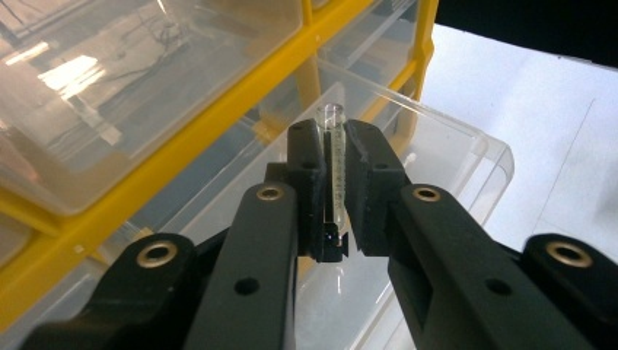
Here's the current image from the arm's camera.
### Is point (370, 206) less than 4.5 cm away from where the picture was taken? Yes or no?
No

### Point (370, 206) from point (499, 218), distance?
That's roughly 276 mm.

